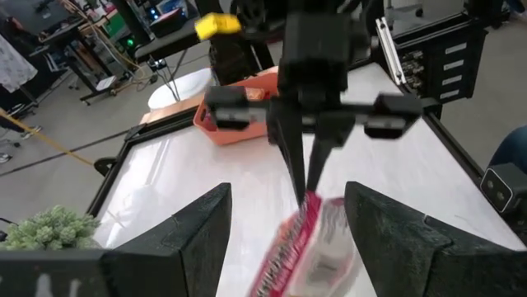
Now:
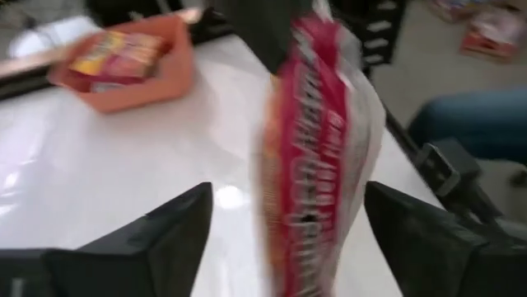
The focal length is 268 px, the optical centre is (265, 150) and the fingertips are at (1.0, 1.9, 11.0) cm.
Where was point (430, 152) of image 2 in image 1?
[489, 175]
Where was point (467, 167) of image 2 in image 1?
[522, 187]
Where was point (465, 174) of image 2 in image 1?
[521, 193]
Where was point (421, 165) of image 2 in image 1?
[484, 187]
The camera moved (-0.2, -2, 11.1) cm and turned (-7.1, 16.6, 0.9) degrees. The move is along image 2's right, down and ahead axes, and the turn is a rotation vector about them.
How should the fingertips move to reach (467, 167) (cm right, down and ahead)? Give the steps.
In image 1: (522, 187)
Lens distortion: small
Without the rotation = (522, 187) rotated by (7.1, -16.6, -0.9) degrees = (402, 147)
Shift in x = 402 - 467 = -65 px
Pixels from centre = 402 - 265 = 137 px
Depth = (focal length * move right - pixels from centre * move ahead) / shift = (268 * (-0.2) - 137 * 11.1) / (-65) = (-53.6 - 1520.7) / (-65) = -1574.3 / (-65) = 24.2 cm
Right of the camera ~ 18.5 cm
Down from the camera ~ 1.6 cm
Offset = (right, down, depth) - fingertips = (18.5, 1.6, 24.2) - (1.0, 1.9, 11.0) = (17.5, -0.3, 13.2) cm
If I closed now, would that point be between the fingertips? no
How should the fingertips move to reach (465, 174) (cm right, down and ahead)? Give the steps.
In image 1: (521, 193)
Lens distortion: small
Without the rotation = (521, 193) rotated by (7.1, -16.6, -0.9) degrees = (401, 152)
Shift in x = 401 - 465 = -64 px
Pixels from centre = 401 - 265 = 136 px
Depth = (focal length * move right - pixels from centre * move ahead) / shift = (268 * (-0.2) - 136 * 11.1) / (-64) = (-53.6 - 1509.6) / (-64) = -1563.2 / (-64) = 24.4 cm
Right of the camera ~ 18.5 cm
Down from the camera ~ 2.2 cm
Offset = (right, down, depth) - fingertips = (18.5, 2.2, 24.4) - (1.0, 1.9, 11.0) = (17.5, 0.3, 13.4) cm
If I closed now, would that point be between the fingertips? no
